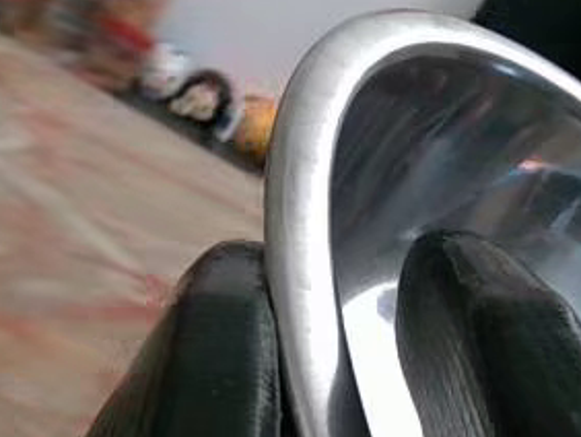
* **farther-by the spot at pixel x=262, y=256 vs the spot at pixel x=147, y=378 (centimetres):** 2.1
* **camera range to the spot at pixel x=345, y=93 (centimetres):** 11.1
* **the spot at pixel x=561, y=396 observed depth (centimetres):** 6.5
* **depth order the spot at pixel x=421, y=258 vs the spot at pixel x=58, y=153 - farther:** spot at pixel x=58, y=153
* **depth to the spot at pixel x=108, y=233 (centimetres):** 59.1
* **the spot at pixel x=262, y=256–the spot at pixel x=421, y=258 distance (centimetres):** 1.7
